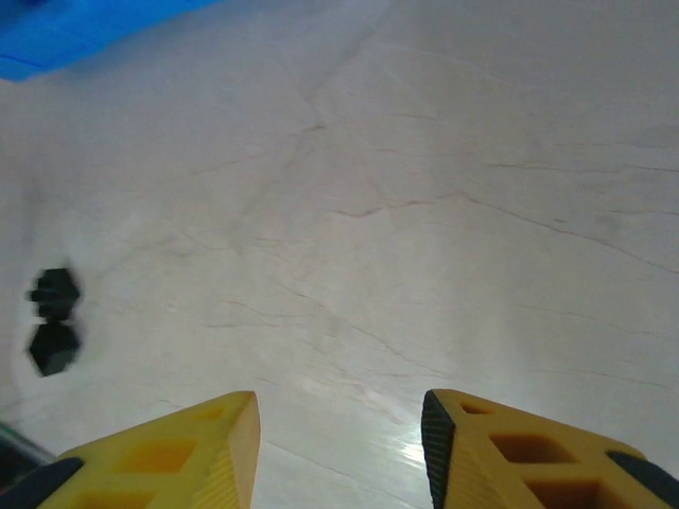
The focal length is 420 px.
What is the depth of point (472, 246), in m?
0.187
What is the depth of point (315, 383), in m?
0.233
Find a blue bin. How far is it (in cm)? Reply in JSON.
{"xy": [46, 34], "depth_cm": 25.3}
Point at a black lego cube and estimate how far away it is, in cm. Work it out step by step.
Pixel: (55, 345)
Endpoints: (41, 324), (66, 367)
Size in the image = √((66 − 41)² + (367 − 324)²) = 50 px
Actual size ≈ 4.1 cm
Distance from the camera = focal length × actual size ÷ size in the image = 420 × 4.1 ÷ 50 = 34.4 cm
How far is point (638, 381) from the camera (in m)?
0.159
